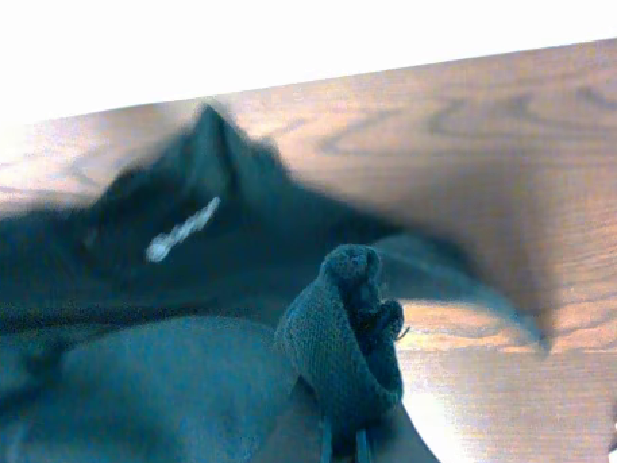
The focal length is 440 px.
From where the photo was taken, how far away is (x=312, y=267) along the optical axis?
0.513 meters

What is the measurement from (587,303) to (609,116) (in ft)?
0.673

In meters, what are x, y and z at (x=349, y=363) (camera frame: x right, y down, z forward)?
(0.008, 0.025, 0.082)

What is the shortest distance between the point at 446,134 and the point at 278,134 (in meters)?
0.216

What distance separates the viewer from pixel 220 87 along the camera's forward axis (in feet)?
2.034

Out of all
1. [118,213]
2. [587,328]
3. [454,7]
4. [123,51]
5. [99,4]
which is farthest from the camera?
[118,213]

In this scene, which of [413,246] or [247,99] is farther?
[247,99]

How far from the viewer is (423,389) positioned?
1.451ft

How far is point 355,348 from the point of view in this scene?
0.264 ft

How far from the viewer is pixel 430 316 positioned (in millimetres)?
459

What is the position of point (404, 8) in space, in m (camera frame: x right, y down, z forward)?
(0.103, -0.237, 0.454)

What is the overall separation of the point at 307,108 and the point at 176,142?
196mm

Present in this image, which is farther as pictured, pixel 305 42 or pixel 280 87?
pixel 280 87

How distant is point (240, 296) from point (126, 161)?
29.3 centimetres

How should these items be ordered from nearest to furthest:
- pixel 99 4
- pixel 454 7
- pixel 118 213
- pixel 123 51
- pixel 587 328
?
pixel 587 328 → pixel 454 7 → pixel 99 4 → pixel 123 51 → pixel 118 213

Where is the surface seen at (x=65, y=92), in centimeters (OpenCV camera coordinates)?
(-35.3, -20.3, 66.3)

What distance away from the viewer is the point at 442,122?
0.510 m

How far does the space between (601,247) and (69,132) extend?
75.1 cm

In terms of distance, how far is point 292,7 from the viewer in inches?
18.37

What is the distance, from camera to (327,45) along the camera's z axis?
20.51 inches

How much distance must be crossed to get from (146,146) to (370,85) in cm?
33.5

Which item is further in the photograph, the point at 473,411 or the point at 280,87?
the point at 280,87

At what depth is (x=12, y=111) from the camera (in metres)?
0.729
